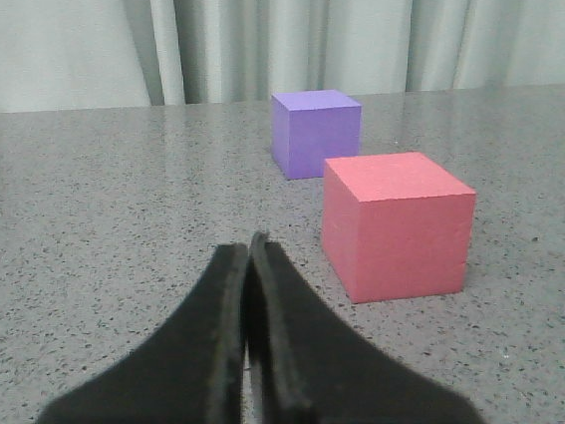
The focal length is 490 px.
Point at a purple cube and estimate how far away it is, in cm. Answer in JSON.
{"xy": [314, 132], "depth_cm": 39.1}
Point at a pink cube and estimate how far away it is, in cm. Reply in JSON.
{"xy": [395, 223], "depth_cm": 23.9}
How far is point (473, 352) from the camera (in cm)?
21.8
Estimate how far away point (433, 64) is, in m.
0.67
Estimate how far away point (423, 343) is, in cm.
22.5
